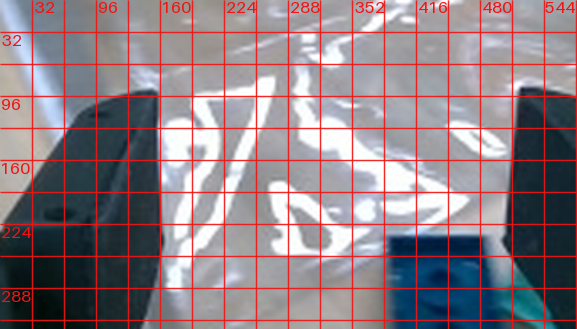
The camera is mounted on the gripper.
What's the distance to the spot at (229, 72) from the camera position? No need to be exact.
approximately 285 millimeters

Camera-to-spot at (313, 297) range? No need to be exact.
approximately 233 millimeters

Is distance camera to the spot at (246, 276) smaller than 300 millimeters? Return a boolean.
true

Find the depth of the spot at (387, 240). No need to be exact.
approximately 229 millimeters

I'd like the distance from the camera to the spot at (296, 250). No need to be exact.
approximately 242 millimeters

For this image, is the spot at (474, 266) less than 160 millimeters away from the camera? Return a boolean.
false

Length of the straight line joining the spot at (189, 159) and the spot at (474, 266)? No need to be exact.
approximately 104 millimeters

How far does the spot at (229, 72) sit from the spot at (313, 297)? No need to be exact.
approximately 98 millimeters

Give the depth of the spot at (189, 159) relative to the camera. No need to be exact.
approximately 263 millimeters

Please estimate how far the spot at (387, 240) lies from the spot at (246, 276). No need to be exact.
approximately 46 millimeters

